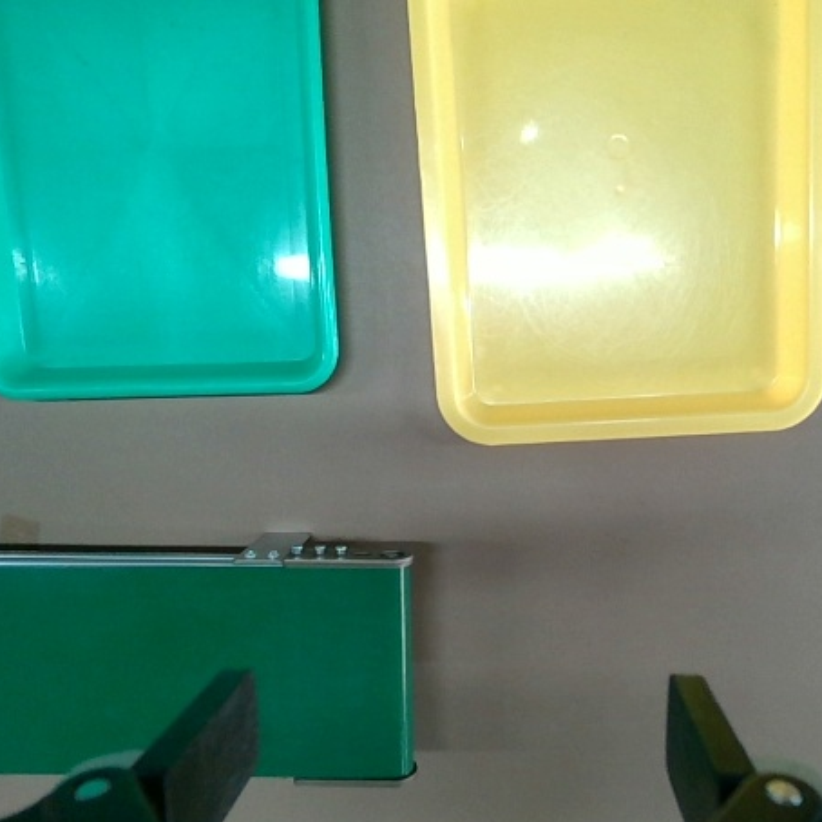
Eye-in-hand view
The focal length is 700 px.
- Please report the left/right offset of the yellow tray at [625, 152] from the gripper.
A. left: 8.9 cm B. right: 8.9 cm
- B
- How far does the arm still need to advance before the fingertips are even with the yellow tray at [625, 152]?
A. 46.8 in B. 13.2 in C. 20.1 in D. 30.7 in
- B
